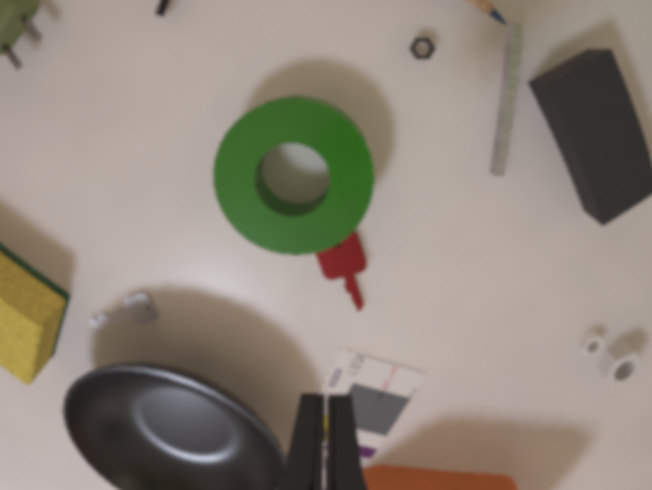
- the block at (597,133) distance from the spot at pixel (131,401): 12.3 in
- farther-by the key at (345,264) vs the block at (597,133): 2.1 in
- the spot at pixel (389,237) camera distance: 8.2 in
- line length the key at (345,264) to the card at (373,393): 3.5 in
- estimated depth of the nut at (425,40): 6.5 in
